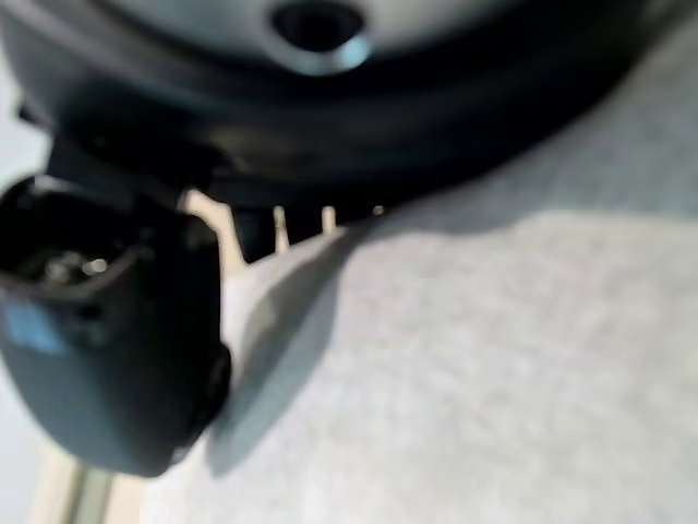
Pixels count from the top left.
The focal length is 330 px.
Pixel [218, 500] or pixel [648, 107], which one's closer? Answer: pixel [648, 107]
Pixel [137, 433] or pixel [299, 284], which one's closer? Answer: pixel [137, 433]
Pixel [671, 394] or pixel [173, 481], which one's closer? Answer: pixel [671, 394]
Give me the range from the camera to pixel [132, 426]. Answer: 7.4 centimeters
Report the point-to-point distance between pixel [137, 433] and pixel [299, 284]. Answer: 5.3 centimeters
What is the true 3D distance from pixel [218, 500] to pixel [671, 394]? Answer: 10.7 centimeters
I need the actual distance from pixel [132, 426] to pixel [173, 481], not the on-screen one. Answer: 5.6 centimeters
